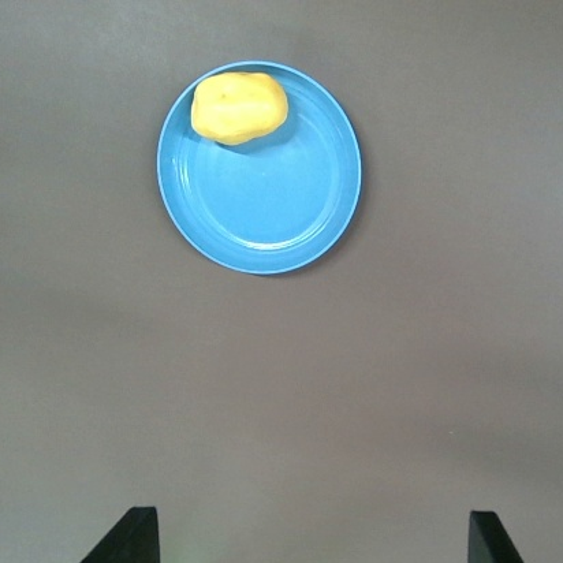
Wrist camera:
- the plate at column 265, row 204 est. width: 0.201 m
